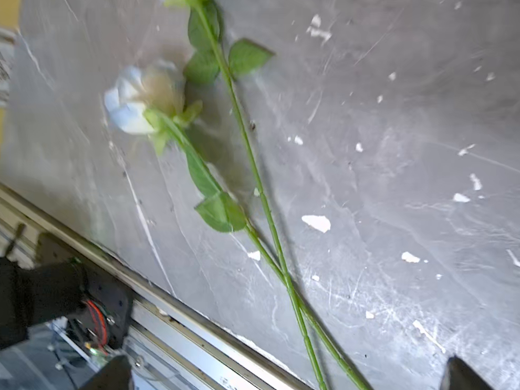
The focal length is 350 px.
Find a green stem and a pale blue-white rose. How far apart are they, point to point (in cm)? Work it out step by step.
Green stem: pixel (197, 8), depth: about 34.6 cm
Pale blue-white rose: pixel (152, 87), depth: about 33.1 cm
Offset in the image plane: about 8.5 cm
Depth offset = 34.6 - 33.1 = 1.5 cm
Straight-line distance = sqrt(offset in the image plane^2 + depth offset^2) = sqrt(8.5^2 + 1.5^2) = 8.6 cm
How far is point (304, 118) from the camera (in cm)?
30.6
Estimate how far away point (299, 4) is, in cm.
31.0
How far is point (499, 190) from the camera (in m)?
0.236
